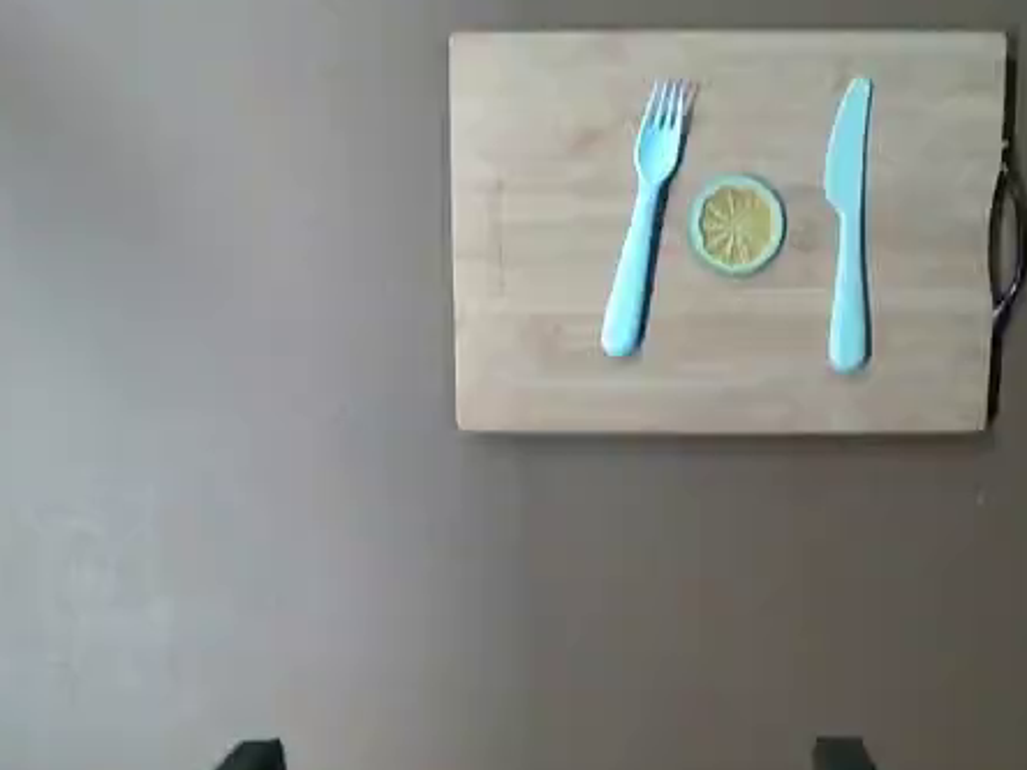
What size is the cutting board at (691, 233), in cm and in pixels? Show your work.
Actual size ≈ 32.9 cm
Edges: (452, 233), (986, 233)
Size in pixels = 986 - 452 = 534 px
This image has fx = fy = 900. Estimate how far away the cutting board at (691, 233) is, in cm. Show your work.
Distance from the camera = focal length * actual size / size in pixels = 900 * 32.9 / 534 = 55.4 cm
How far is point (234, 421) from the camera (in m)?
0.581
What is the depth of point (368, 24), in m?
0.546
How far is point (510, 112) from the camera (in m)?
0.545
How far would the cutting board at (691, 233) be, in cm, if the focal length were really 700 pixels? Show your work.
Distance from the camera = focal length * actual size / size in pixels = 700 * 32.9 / 534 = 43.1 cm
